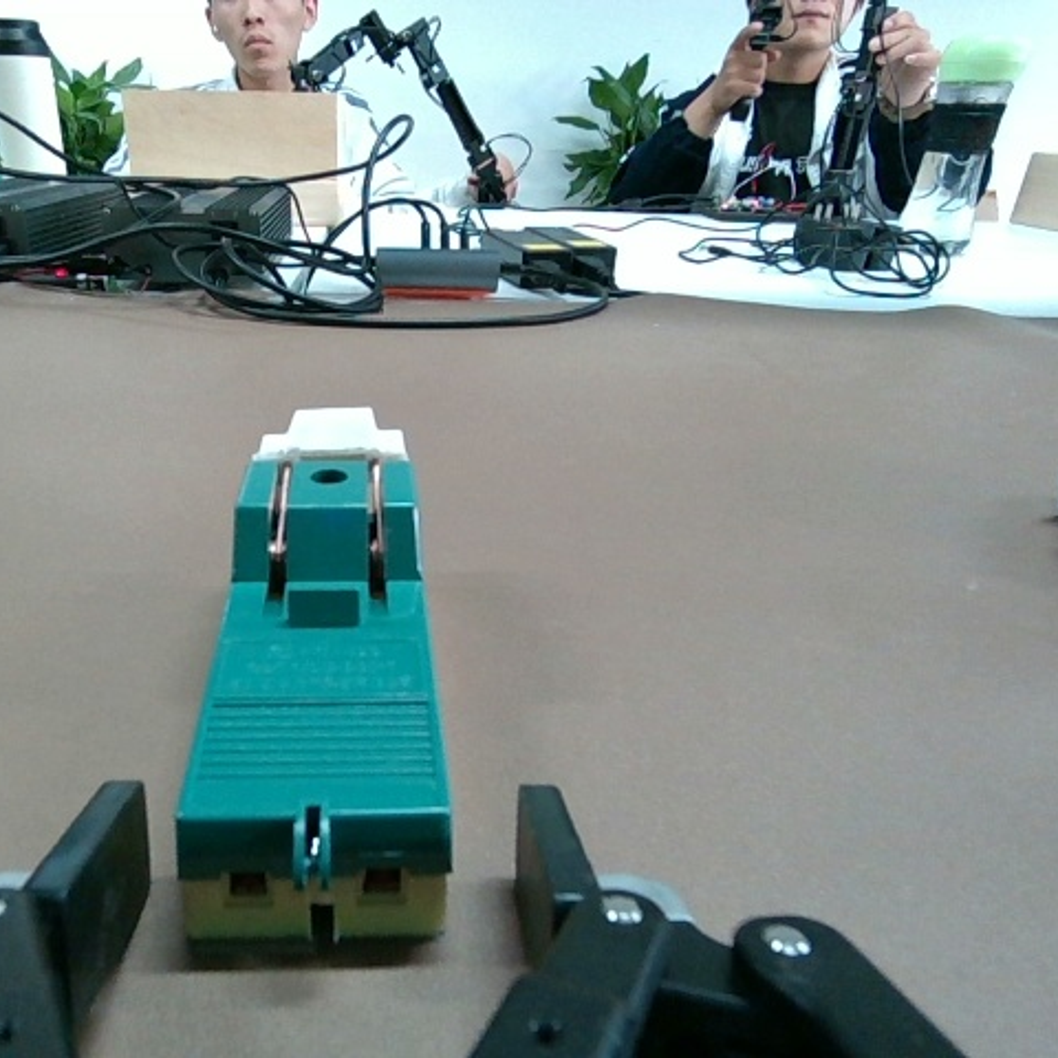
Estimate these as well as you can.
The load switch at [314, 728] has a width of 42 millimeters.
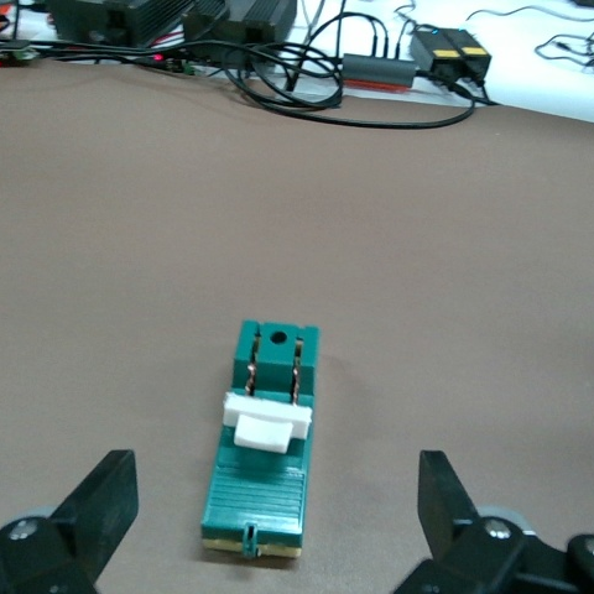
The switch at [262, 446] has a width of 42 millimeters.
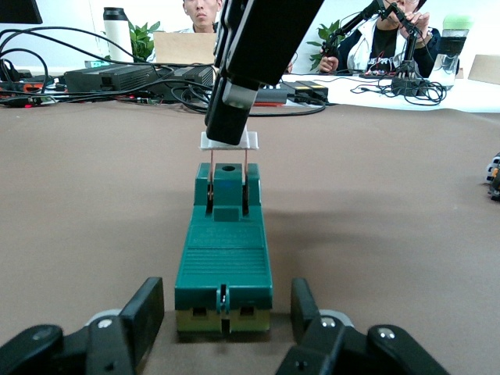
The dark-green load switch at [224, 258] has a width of 43 millimeters.
